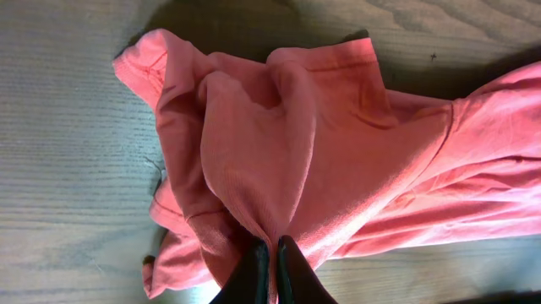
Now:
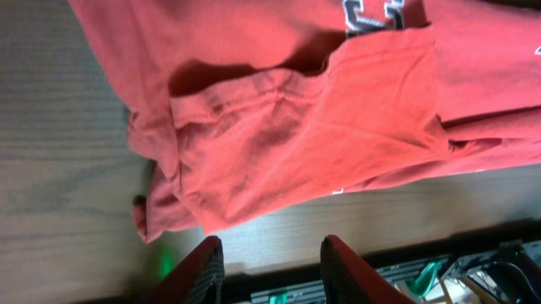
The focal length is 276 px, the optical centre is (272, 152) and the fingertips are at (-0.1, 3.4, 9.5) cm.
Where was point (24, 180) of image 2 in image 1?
[61, 240]
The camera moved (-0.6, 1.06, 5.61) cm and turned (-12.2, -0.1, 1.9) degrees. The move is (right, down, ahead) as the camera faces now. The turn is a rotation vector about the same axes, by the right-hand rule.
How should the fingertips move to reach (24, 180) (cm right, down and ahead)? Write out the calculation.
Same point in image 1: (61, 240)
Lens distortion: small
With the camera's turn undone = (61, 240) rotated by (12.2, 0.1, -1.9) degrees = (73, 185)
Shift in x = 73 - 24 = 49 px
Pixels from centre = 73 - 272 = -199 px
Depth = (focal length * move right - pixels from centre * move ahead) / shift = (276 * (-0.6) - (-199) * 5.61) / 49 = (-165.6 - (-1116.39)) / 49 = 950.79 / 49 = 19.4 cm
Right of the camera: about -17.7 cm
Down from the camera: about 2.0 cm
Offset = (right, down, depth) - fingertips = (-17.7, 2.0, 19.4) - (-0.1, 3.4, 9.5) = (-17.6, -1.4, 9.9) cm
Is that point where the fingertips would close? no
